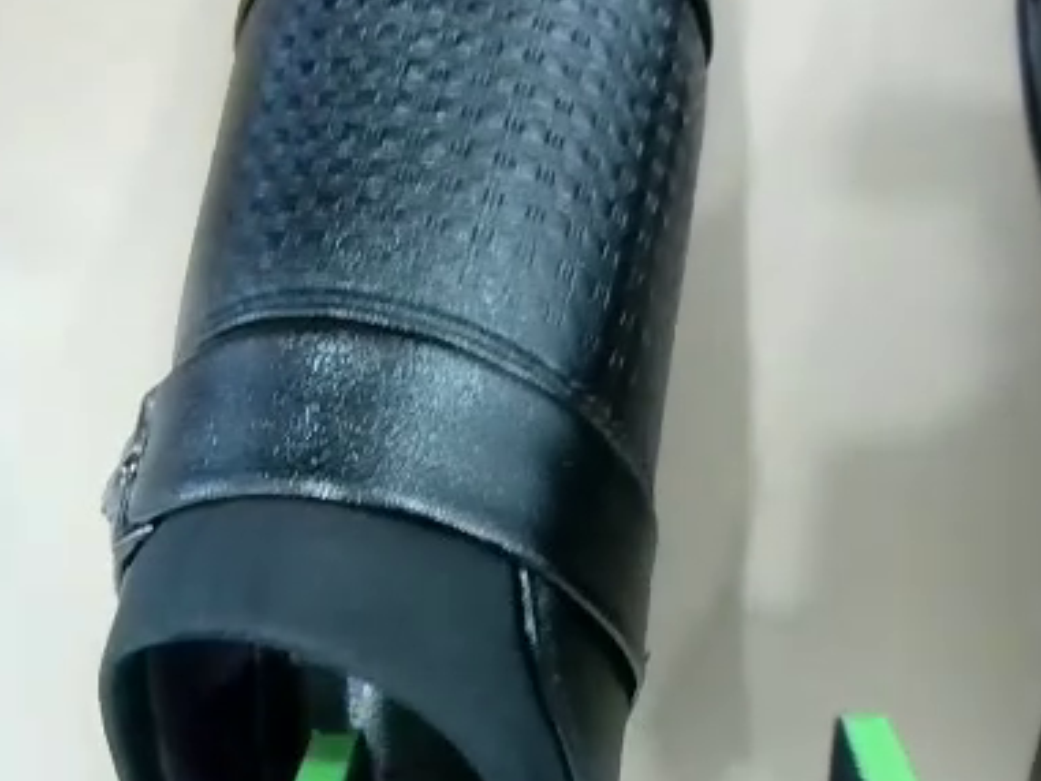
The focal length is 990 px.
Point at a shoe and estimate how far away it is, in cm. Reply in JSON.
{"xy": [383, 495], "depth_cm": 11.2}
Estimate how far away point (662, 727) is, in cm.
20.2
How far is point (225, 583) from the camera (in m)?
0.11
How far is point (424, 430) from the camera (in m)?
0.12
